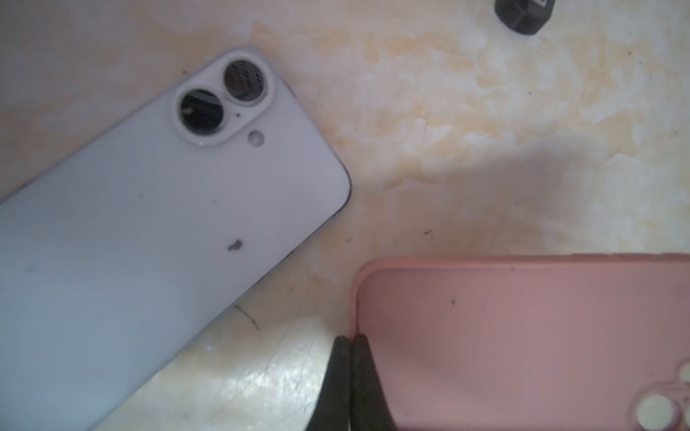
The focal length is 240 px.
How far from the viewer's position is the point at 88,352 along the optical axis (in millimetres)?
83

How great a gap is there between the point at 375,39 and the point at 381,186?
6.2 cm

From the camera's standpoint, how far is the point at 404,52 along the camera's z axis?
0.114 metres

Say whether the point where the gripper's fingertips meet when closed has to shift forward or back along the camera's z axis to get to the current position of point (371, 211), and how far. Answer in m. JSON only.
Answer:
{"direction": "forward", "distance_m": 0.020}

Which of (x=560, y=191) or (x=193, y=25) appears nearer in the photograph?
(x=193, y=25)

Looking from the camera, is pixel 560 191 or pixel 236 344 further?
pixel 560 191

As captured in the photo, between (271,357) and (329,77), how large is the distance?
0.117m

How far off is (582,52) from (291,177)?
183mm

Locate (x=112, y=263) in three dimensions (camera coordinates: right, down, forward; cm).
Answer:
(-8.2, 1.6, 8.3)

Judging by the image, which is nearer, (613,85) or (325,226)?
(325,226)

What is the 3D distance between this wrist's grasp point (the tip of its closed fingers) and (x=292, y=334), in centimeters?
2.9

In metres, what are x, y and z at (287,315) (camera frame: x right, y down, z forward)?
(-0.028, 0.042, 0.107)

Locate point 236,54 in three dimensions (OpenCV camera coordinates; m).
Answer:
(-0.042, -0.054, 0.088)

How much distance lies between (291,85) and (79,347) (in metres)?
0.116

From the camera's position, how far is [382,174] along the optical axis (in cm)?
11.5

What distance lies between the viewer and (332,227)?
110mm

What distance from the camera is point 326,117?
10.6 cm

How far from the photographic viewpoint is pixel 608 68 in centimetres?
14.9

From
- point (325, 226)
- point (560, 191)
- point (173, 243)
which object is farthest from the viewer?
point (560, 191)

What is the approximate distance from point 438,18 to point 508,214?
0.334ft

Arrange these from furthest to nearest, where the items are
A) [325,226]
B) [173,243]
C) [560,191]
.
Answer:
1. [560,191]
2. [325,226]
3. [173,243]

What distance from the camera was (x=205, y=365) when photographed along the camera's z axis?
0.099 m

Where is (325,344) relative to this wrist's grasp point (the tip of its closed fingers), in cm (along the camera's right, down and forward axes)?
(-1.1, 0.6, 1.8)

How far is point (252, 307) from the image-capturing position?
0.103 metres

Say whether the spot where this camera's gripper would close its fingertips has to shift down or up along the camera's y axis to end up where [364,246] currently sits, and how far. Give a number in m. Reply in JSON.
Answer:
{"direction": "up", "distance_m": 0.036}

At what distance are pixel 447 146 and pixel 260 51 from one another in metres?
0.094

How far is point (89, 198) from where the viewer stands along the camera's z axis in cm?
8.0
